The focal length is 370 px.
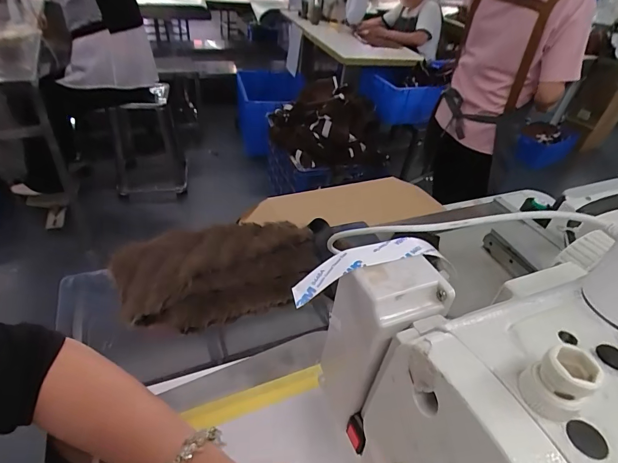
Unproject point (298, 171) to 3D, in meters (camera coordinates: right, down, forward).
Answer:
(-0.050, -0.284, 1.742)

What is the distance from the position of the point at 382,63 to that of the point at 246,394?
206.0 centimetres

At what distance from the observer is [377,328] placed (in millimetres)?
182

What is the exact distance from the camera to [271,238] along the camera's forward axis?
1.718 ft

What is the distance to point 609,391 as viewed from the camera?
14.1 centimetres

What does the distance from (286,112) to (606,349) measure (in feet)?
6.104

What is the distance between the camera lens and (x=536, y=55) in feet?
3.642

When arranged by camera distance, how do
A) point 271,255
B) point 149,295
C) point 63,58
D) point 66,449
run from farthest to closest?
point 63,58 → point 271,255 → point 149,295 → point 66,449

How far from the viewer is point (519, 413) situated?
0.131 metres

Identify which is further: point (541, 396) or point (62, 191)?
point (62, 191)

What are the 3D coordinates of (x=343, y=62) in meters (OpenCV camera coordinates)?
(0.189, -0.931, 2.034)

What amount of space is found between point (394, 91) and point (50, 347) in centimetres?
191.1

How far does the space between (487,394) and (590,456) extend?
0.034 metres

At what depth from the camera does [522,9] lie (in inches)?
44.50

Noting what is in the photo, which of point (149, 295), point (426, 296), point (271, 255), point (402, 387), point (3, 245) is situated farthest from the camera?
point (3, 245)

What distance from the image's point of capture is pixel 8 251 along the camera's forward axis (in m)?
1.654

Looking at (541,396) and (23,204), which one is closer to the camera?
(541,396)

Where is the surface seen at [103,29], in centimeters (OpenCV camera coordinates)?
(-79.9, -78.6, 143.7)

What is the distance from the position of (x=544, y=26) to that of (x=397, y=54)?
1182mm

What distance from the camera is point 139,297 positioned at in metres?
0.451

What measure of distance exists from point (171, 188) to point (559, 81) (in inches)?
73.54

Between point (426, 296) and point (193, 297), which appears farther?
point (193, 297)

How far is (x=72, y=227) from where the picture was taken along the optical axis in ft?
6.056
